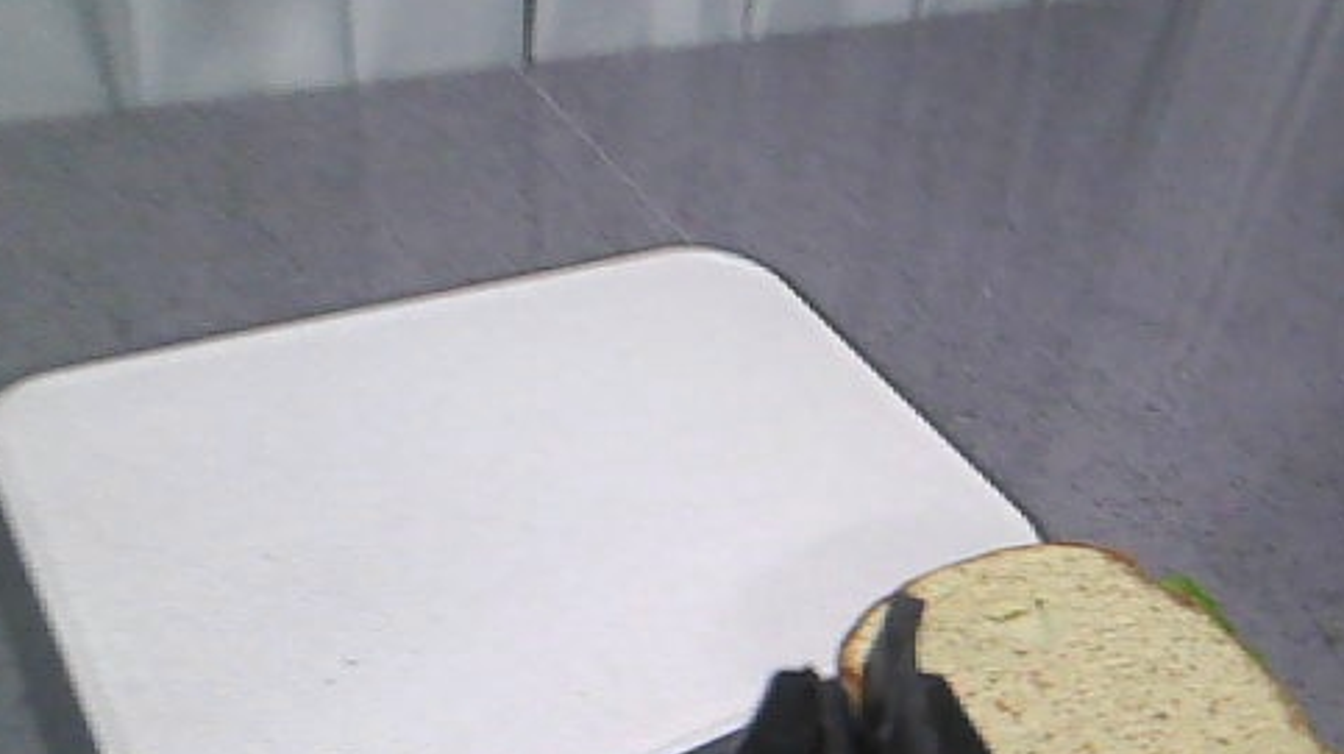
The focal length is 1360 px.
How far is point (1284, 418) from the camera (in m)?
0.60
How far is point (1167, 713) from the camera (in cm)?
36.4
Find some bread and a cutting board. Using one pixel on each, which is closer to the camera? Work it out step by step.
Bread: pixel (1153, 741), depth ≈ 35.7 cm
Cutting board: pixel (410, 582), depth ≈ 42.5 cm
Compare the depths: 35.7 < 42.5
Closer: bread
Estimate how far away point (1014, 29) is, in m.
0.89
